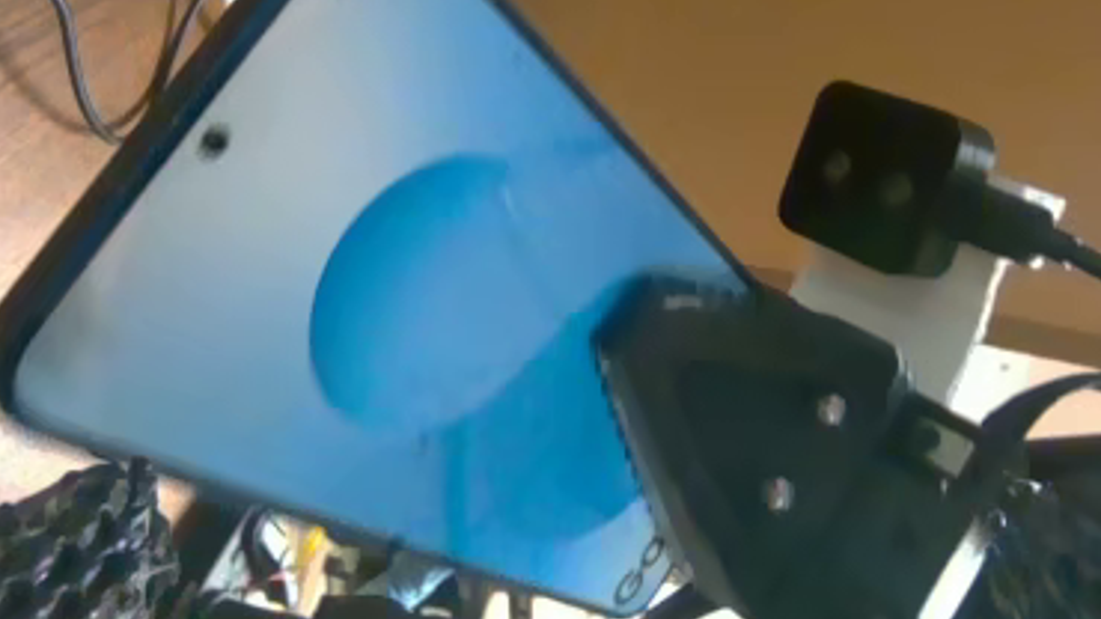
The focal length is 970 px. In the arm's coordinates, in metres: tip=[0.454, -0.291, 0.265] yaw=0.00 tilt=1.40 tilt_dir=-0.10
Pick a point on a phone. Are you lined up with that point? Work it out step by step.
Phone: at (299, 313)
Spot straight below the gripper: (41, 435)
Gap right in the image ≈ 0.026 m
Gap up in the image ≈ -0.001 m
Image right, in the arm's axes = (cos(yaw), sin(yaw)) = (cos(0.00), sin(0.00)) = (1.000, 0.000)
Image up, in the arm's axes = (-sin(yaw), cos(yaw)) = (0.000, 1.000)
Move = gap right × image right + gap up × image up = 0.026 × (1.000, 0.000) + (-0.001) × (0.000, 1.000) = (0.026, -0.001) m
Target = tip + move = (0.454, -0.291) + (0.026, -0.001) = (0.480, -0.292) m
Distance to move = √(0.026² + (-0.001)²) = 0.026 m
Lined up (within 0.02 m)? 0.026 ≥ 0.02, so no
